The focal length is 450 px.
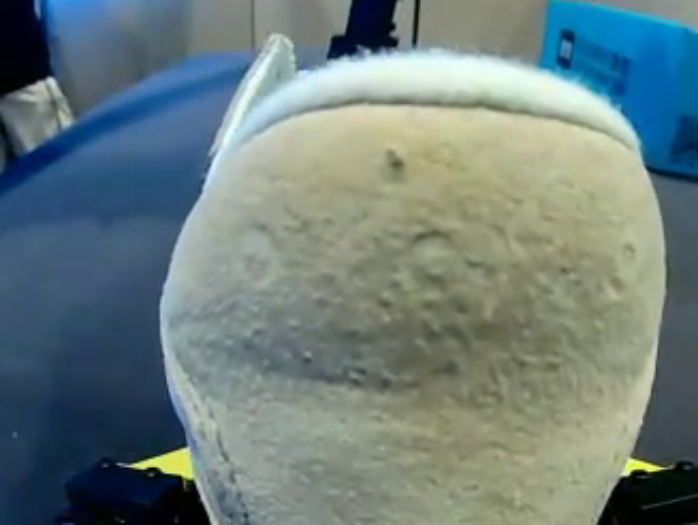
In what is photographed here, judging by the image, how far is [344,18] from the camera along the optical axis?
5.115 ft

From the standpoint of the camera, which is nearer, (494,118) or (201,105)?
(494,118)

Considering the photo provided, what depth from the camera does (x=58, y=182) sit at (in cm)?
32.5

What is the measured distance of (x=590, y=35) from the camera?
43.6cm

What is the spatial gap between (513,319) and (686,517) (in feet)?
0.18

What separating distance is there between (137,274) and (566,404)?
216mm

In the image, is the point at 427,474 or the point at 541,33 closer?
the point at 427,474

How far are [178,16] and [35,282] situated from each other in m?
1.93

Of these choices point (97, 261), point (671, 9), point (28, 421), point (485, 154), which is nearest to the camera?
point (485, 154)

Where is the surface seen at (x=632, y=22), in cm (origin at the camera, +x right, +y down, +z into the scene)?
(27.5, -24.7, 33.7)

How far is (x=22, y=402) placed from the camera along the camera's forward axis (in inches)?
5.73

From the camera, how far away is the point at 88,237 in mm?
249

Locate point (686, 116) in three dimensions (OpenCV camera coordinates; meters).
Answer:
(0.294, -0.136, 0.302)

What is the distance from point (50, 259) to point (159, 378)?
0.14 metres

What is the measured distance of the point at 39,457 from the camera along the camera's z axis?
0.13 metres

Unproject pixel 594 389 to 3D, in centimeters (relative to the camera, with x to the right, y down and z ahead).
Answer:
(3.3, 1.7, 5.2)

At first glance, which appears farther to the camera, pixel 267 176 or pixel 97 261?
pixel 97 261

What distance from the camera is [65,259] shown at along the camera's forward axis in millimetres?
230

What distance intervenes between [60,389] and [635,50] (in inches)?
20.15

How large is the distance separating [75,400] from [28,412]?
0.080 feet

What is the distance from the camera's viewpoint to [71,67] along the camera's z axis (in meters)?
1.63

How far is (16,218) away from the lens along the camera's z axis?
10.88 inches

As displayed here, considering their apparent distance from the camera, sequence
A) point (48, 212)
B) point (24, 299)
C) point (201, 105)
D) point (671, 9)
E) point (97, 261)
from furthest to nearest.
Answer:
point (671, 9)
point (201, 105)
point (48, 212)
point (97, 261)
point (24, 299)
